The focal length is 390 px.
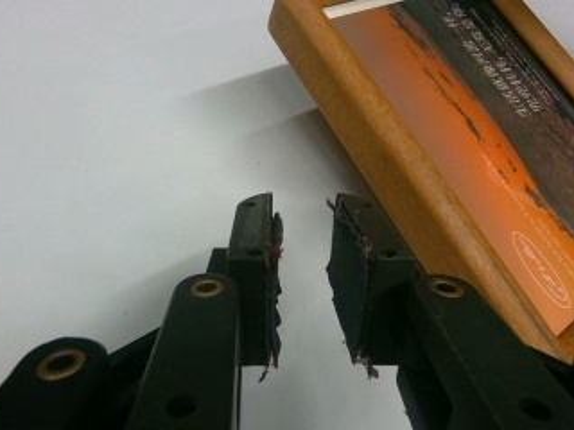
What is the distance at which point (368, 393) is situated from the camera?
5.01 inches

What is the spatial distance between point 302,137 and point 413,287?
128 mm

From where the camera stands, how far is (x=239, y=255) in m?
0.076

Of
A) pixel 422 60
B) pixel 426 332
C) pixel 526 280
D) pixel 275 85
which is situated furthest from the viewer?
pixel 275 85

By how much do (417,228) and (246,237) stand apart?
0.073 m

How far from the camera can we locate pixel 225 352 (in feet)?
0.186

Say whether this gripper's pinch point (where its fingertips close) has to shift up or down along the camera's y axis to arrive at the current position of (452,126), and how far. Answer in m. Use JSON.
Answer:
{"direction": "up", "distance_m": 0.041}

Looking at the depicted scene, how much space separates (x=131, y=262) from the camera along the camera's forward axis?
0.460ft

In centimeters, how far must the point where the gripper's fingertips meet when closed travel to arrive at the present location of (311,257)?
4.1

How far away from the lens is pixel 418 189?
0.425ft

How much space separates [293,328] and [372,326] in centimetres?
5.8

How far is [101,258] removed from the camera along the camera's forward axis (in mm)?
139

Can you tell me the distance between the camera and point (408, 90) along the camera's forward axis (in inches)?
5.92

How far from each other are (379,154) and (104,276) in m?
0.106

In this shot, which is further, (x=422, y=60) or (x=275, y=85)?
(x=275, y=85)

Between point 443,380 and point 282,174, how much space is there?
0.408ft

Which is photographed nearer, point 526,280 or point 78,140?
point 526,280

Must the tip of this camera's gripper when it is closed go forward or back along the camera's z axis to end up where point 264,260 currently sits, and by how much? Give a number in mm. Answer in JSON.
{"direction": "back", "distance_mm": 39}

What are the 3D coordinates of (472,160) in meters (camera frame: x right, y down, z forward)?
(0.068, -0.020, 0.147)

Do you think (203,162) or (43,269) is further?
(203,162)

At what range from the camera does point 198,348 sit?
5.7 cm

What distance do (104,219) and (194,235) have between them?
3.6 cm

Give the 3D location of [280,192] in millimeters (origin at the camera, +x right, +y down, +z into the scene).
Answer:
(-3, -10, 169)

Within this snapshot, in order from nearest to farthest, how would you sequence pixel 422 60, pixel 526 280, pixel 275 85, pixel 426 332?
pixel 426 332
pixel 526 280
pixel 422 60
pixel 275 85

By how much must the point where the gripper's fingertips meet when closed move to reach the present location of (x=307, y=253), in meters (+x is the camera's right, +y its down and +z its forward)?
(0.004, 0.008, 0.040)

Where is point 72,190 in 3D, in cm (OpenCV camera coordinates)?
(-8.8, -1.0, 15.4)

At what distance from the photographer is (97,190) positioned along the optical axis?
0.511 ft
